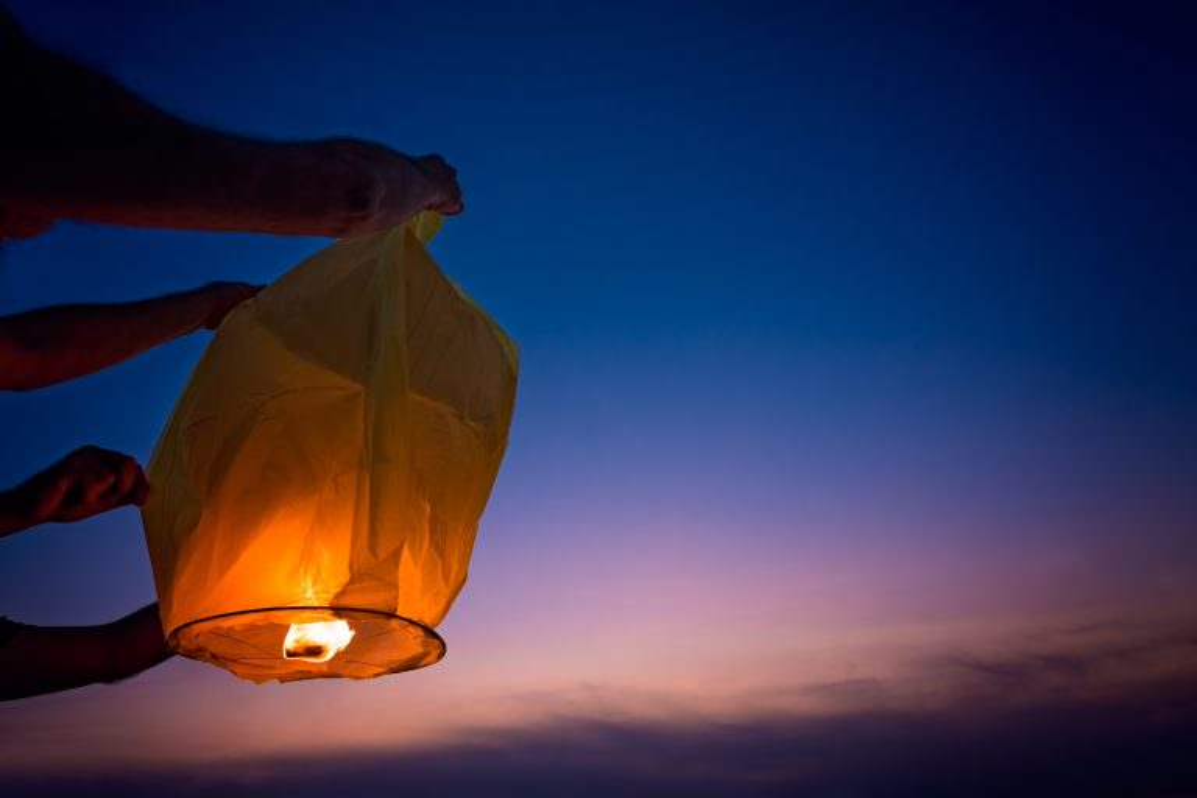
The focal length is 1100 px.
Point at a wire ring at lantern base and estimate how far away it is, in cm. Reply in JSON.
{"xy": [270, 628], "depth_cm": 186.1}
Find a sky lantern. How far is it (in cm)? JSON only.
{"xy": [329, 465], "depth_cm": 169.0}
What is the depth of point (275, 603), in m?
1.693
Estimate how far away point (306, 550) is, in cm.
168.9
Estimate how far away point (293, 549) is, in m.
1.696
